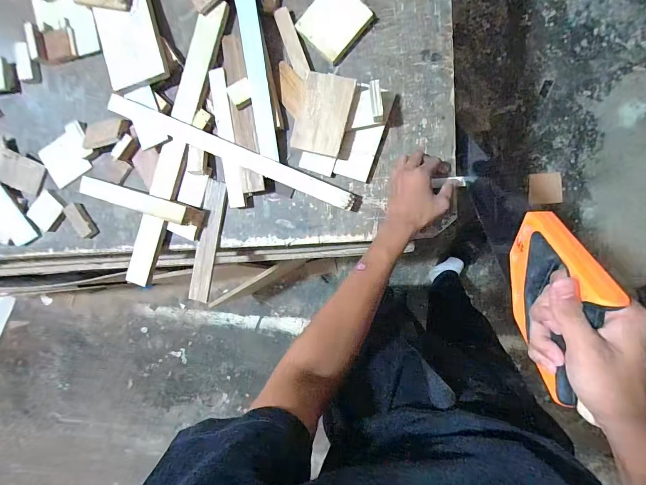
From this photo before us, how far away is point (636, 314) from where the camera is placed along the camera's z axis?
236 mm

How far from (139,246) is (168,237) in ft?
0.17

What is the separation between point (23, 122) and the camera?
0.62 meters

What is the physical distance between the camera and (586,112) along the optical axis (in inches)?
50.35

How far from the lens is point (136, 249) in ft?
1.96

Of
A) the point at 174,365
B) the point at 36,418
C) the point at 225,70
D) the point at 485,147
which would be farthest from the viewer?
the point at 36,418

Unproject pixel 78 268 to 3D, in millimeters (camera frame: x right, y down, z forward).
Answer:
(-733, 77, 947)

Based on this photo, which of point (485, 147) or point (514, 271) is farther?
point (485, 147)

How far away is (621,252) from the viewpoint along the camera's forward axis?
1.36 meters

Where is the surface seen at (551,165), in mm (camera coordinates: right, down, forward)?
(951, -321, 1314)

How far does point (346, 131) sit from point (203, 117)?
0.840 feet

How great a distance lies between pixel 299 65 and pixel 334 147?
0.519 feet

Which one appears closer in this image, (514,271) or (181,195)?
(514,271)

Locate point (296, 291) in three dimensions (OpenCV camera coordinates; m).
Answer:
(-0.125, 0.228, 1.473)

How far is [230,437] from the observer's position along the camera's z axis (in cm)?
25.5

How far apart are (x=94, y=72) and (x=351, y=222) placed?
22.33 inches

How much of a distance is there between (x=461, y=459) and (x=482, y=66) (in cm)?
149.3

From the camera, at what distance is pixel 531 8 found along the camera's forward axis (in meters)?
1.28

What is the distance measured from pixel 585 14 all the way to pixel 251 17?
4.908 feet

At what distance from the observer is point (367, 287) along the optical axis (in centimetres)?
42.3

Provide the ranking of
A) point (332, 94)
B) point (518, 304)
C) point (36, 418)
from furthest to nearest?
point (36, 418) → point (332, 94) → point (518, 304)

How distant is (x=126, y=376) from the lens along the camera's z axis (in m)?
1.66
